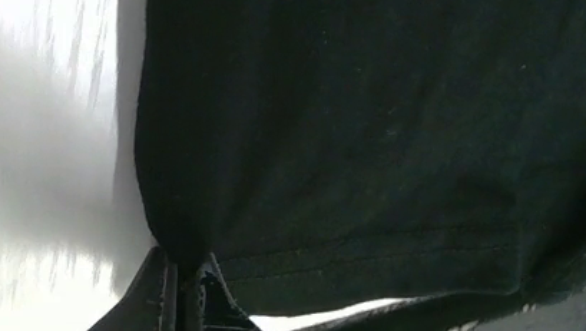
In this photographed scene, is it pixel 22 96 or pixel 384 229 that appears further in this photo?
pixel 384 229

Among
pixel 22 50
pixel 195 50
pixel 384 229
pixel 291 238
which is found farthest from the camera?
pixel 384 229

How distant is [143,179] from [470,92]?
0.095 metres

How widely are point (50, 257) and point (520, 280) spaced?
0.584 feet

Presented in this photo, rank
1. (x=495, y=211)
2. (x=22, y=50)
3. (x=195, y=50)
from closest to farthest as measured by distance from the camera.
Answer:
(x=22, y=50)
(x=195, y=50)
(x=495, y=211)

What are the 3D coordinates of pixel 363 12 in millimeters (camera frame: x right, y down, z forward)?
(15, -34, 143)

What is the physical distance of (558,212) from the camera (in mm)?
241

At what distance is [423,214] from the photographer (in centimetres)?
19.7

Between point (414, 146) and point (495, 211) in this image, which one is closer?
point (414, 146)

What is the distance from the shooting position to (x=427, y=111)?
0.171 m

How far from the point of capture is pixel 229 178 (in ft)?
0.470

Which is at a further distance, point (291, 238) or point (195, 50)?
point (291, 238)

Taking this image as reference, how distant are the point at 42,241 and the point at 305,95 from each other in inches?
2.64

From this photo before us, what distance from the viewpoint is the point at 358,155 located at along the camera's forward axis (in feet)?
0.537

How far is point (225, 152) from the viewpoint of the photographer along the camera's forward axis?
13.9 centimetres

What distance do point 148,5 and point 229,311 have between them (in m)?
0.057

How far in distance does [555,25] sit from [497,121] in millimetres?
29

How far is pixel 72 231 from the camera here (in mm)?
127

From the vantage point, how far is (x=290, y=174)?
153 mm

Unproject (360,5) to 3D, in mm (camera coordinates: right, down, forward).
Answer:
(14, -35, 142)

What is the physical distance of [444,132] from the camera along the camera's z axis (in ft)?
0.591

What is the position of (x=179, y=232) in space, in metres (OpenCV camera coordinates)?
(-0.027, 0.016, 0.144)

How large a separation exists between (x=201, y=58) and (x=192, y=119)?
14mm
